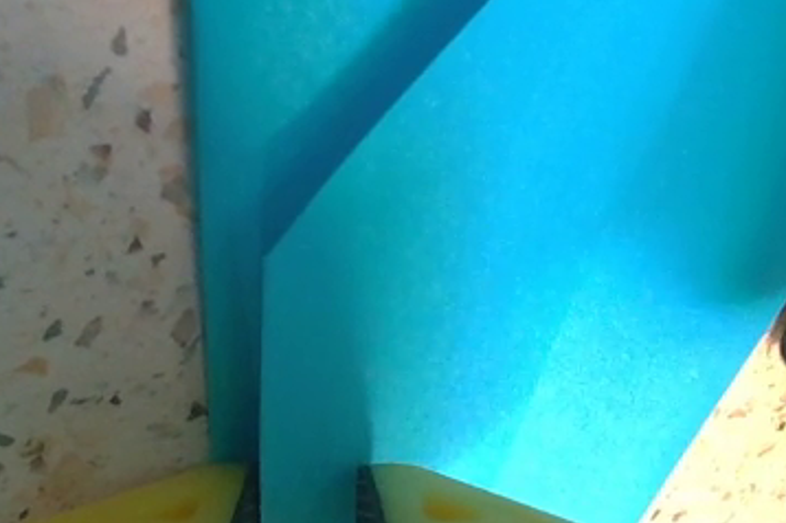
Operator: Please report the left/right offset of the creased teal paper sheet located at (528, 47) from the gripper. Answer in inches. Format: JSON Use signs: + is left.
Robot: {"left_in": -0.9}
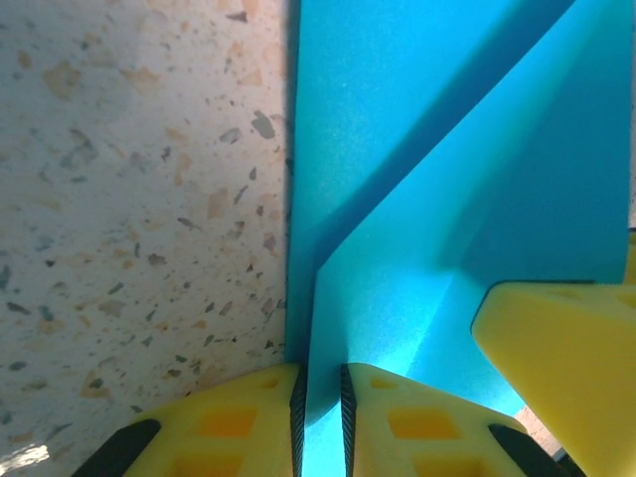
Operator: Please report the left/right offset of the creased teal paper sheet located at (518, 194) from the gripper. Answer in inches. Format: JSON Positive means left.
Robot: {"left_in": -2.1}
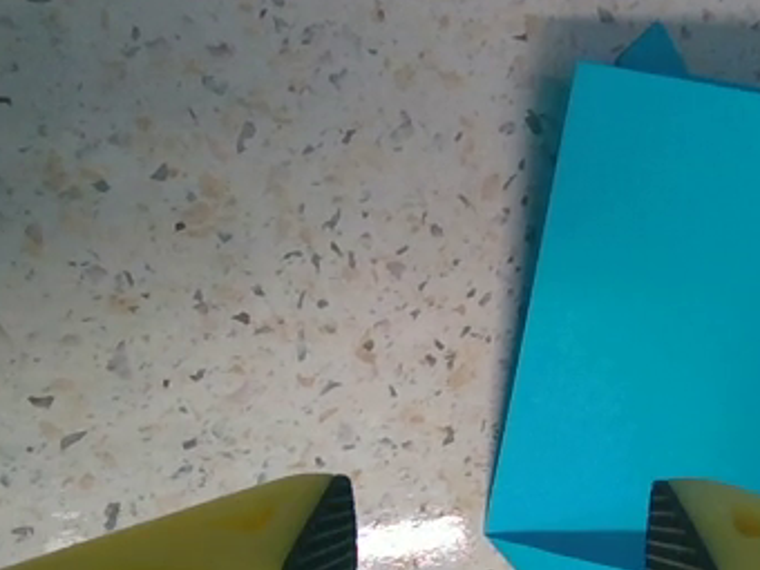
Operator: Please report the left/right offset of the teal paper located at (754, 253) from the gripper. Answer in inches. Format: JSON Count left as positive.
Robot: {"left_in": -2.0}
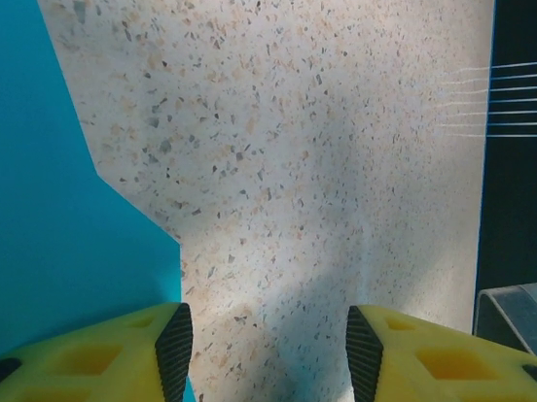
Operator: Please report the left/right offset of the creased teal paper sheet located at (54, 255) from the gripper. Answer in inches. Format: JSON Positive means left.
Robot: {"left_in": 1.6}
